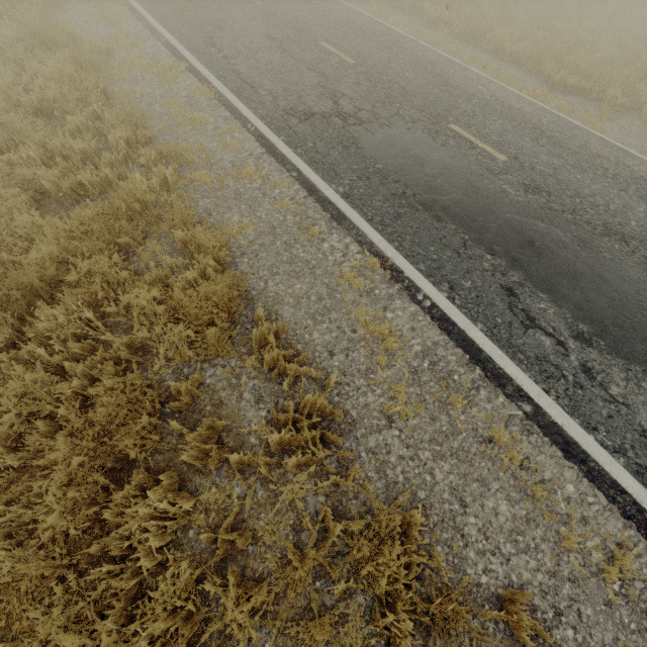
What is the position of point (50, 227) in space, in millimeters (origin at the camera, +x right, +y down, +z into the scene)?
(-3358, -1173, 3973)

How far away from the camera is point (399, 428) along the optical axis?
345 cm

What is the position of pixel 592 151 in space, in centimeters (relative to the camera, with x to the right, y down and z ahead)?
(588, -377, 707)

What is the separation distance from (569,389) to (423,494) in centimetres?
215

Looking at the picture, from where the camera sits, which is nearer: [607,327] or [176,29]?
[607,327]

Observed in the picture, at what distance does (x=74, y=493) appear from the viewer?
2656 millimetres

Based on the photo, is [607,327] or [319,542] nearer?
[319,542]

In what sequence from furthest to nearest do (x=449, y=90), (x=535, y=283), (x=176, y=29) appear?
(x=176, y=29) > (x=449, y=90) > (x=535, y=283)

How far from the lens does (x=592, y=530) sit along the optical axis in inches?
121

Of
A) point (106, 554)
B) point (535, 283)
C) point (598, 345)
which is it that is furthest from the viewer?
point (535, 283)

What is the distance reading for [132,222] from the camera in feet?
14.1

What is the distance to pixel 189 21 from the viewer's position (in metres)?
9.12

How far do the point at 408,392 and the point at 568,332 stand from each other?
2304 mm

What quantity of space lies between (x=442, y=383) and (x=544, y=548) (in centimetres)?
169

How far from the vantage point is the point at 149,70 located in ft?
25.1

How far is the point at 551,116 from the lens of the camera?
798cm

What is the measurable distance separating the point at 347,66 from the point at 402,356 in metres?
8.19

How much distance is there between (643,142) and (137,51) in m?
13.0

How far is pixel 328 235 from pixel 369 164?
2.01 metres

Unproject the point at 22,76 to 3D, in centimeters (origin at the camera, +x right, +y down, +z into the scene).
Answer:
(-568, -467, 611)

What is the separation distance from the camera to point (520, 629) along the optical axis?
2.50 m

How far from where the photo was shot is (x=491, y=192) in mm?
5660

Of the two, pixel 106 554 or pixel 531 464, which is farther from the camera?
pixel 531 464
